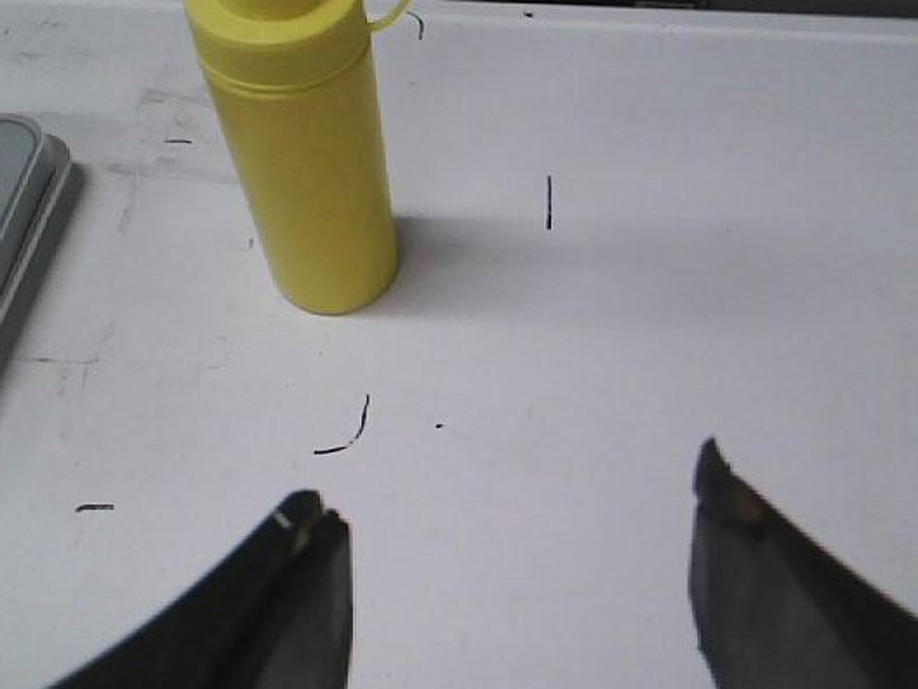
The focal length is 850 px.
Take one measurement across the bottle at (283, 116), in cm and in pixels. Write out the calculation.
Real size ≈ 5.8 cm
Edges: (223, 129), (376, 97)
Apparent size = √((376 - 223)² + (129 - 97)²) = 156 px
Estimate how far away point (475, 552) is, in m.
0.353
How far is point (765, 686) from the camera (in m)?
0.087
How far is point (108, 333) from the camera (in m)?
0.406
